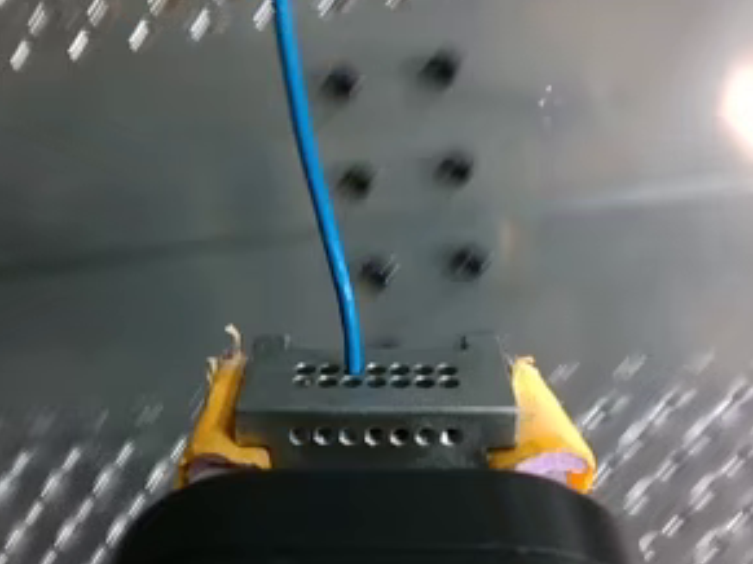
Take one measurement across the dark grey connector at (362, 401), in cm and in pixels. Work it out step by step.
Physical size: about 4.0 cm
Opposite edges: (236, 401), (513, 401)
Size in pixels = 513 - 236 = 277 px
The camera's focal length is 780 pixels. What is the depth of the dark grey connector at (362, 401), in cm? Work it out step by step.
Distance = focal length * physical size / size in pixels = 780 * 4.0 / 277 = 11.3 cm
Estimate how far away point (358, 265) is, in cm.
24.6
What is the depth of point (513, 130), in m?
0.232
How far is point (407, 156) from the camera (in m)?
0.237
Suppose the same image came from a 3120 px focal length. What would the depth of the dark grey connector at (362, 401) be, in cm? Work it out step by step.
Distance = focal length * physical size / size in pixels = 3120 * 4.0 / 277 = 45.1 cm
